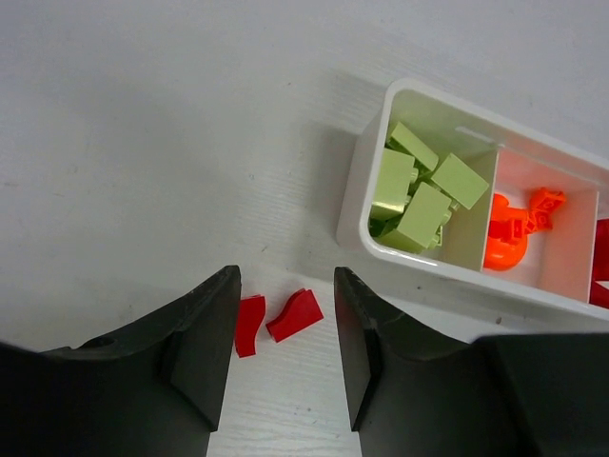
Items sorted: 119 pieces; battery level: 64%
What depth does the camera see the tray near column 360, row 195 at? Answer in cm. Roughly is fine. Write numbers in words.
Nineteen centimetres.
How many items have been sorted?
119 pieces
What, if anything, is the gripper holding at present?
The gripper does not appear to be holding anything, as its fingers are open.
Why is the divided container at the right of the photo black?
The divided container is not black; it is white.
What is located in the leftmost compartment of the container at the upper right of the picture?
Yellow-green toy bricks
